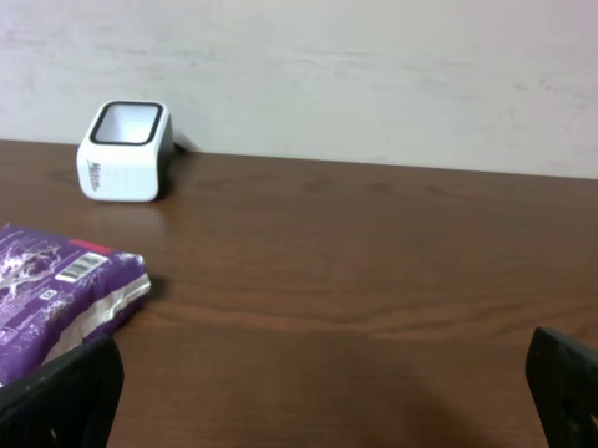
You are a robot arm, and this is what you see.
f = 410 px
The estimated depth of the spot at x=507, y=23 from the camera is 0.49 meters.
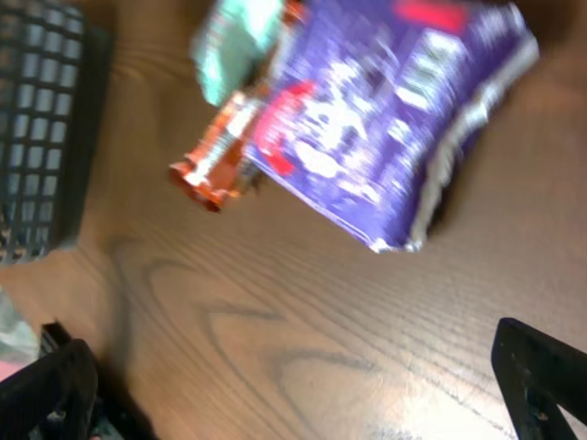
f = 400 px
The estimated depth of the spot at x=62, y=133 from the camera is 0.50 meters.
